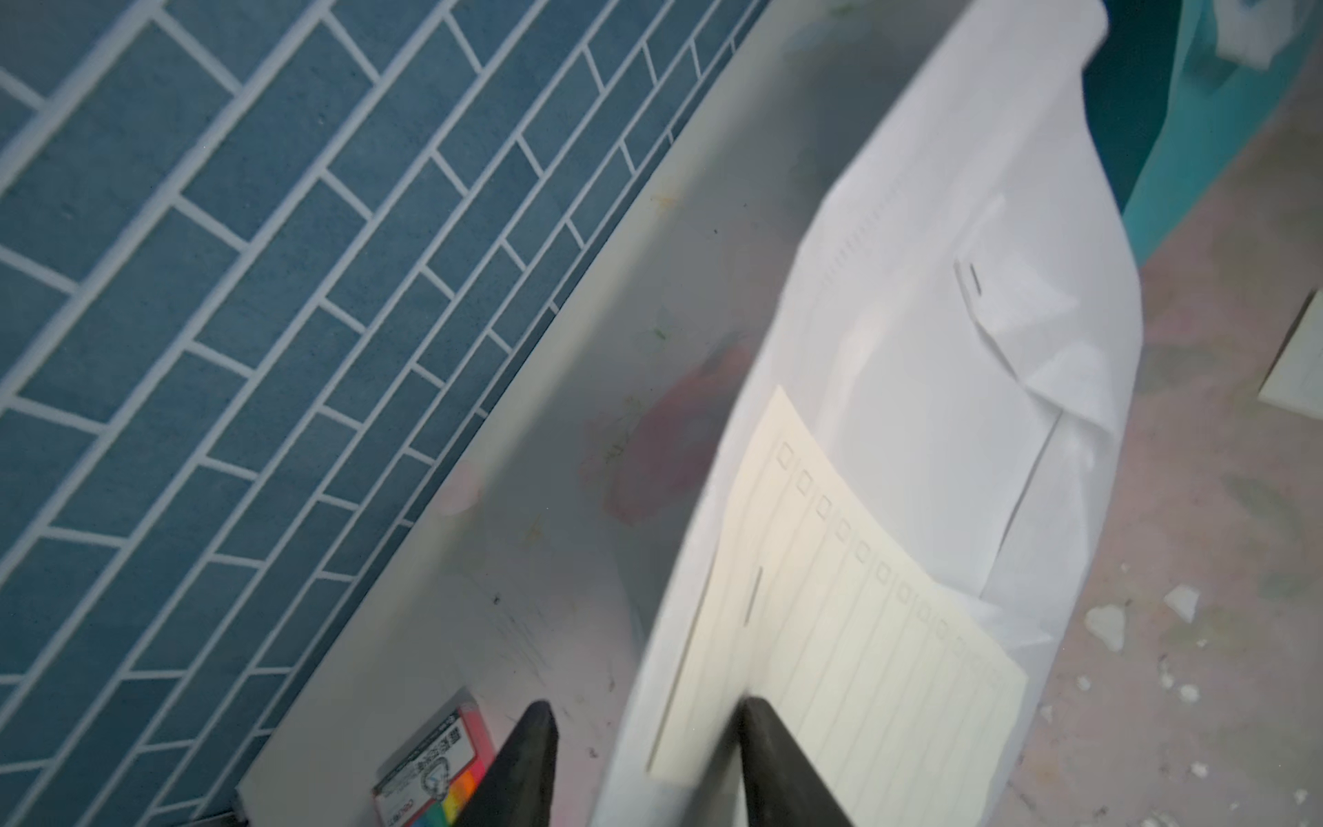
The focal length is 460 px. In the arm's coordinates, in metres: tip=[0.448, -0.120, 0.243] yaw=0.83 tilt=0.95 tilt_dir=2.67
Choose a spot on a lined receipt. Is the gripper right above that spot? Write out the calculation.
Lined receipt: pixel (829, 630)
Going straight down, the gripper lands at: (647, 706)
Offset right in the picture: about 0.037 m
Offset up in the picture: about 0.014 m
Picture right, in the arm's axes = (cos(yaw), sin(yaw)) = (cos(0.83), sin(0.83)) = (0.675, 0.738)
Picture up, in the arm's axes = (-sin(yaw), cos(yaw)) = (-0.738, 0.675)
Move = offset right * picture right + offset up * picture up = 0.037 * (0.675, 0.738) + 0.014 * (-0.738, 0.675) = (0.015, 0.037) m
Target = tip + move = (0.448, -0.120) + (0.015, 0.037) = (0.463, -0.083) m
Length of the move = sqrt(0.015^2 + 0.037^2) = 0.040 m
Lined up (within 0.02 m)? 0.040 >= 0.02, so no
